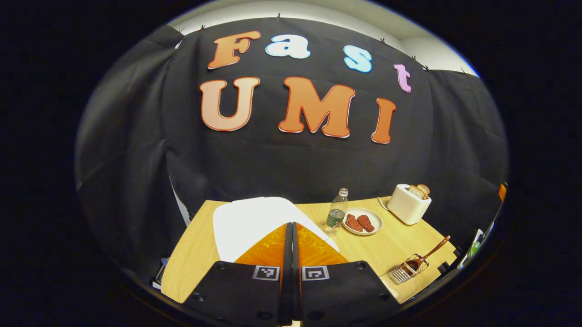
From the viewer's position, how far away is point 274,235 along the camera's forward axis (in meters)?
0.12

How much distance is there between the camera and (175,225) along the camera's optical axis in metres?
0.68

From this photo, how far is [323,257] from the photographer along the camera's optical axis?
0.08 m

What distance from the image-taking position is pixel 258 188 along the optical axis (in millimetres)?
730

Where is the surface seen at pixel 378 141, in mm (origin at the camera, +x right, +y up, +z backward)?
(496, 148, -706)

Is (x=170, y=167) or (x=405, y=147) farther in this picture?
(x=405, y=147)

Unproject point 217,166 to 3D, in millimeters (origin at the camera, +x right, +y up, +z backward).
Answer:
(-373, -16, -679)

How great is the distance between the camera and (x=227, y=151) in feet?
2.14

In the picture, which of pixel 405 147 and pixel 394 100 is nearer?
pixel 394 100

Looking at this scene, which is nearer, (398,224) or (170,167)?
(398,224)

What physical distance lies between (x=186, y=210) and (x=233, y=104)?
86.8 centimetres

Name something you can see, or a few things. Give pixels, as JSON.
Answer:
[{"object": "white rice cooker", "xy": [255, 223]}]

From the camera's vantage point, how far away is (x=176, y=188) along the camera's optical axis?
71.1cm

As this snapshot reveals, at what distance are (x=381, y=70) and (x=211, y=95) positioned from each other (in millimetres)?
962

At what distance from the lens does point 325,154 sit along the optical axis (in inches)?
27.62

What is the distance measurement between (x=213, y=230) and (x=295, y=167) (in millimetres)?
501

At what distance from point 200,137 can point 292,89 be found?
0.53m

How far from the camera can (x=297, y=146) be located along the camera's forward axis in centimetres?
67.4
